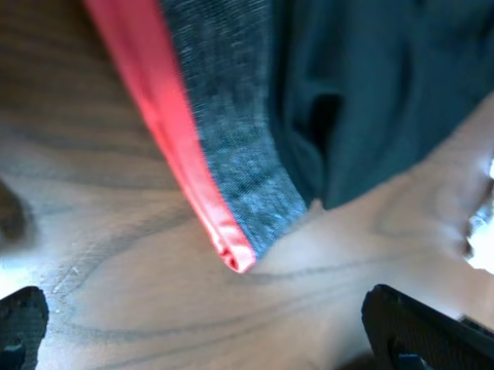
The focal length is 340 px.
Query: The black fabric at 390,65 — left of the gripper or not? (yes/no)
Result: No
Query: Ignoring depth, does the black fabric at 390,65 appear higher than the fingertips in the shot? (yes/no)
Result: Yes
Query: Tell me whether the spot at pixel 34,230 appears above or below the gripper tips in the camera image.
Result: Above
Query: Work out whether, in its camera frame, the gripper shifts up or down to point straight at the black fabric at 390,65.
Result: Up
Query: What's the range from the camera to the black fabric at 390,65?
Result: Around 0.171 m
